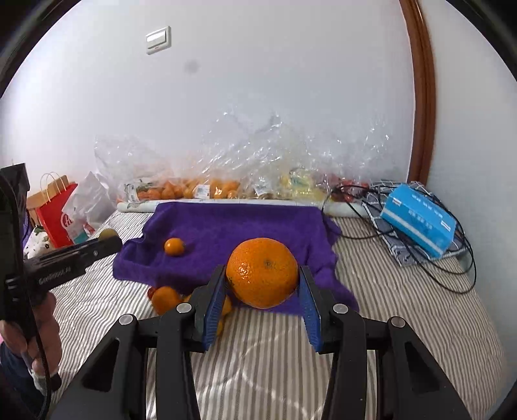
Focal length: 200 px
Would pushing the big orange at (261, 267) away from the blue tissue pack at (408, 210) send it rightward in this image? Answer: no
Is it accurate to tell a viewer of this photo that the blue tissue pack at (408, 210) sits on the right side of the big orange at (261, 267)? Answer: yes
